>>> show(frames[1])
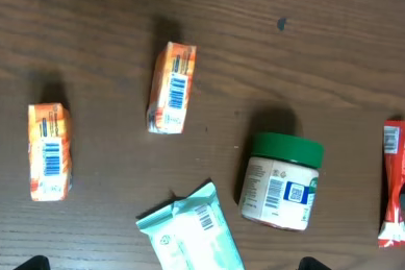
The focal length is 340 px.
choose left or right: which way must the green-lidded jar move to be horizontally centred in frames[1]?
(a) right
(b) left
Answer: (b)
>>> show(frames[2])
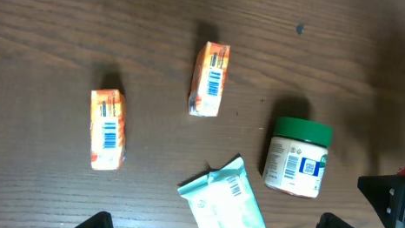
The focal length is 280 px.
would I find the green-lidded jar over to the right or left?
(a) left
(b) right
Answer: (b)
